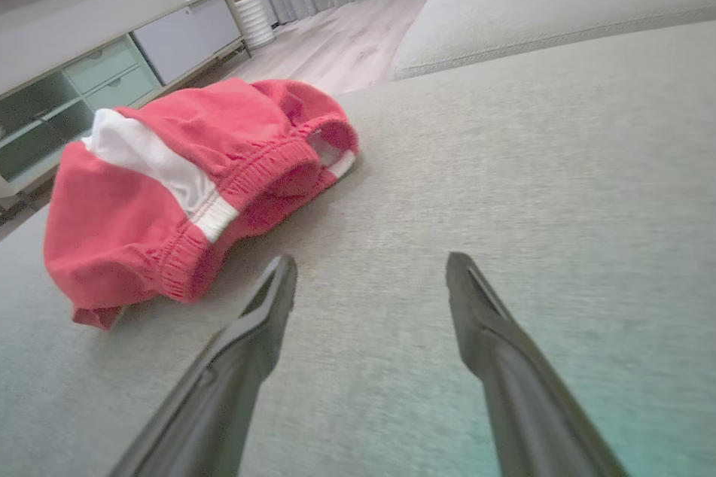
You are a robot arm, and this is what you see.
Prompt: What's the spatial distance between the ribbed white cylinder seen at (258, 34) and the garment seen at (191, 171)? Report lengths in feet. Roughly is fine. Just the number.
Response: 11

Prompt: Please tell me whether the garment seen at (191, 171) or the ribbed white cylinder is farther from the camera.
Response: ribbed white cylinder

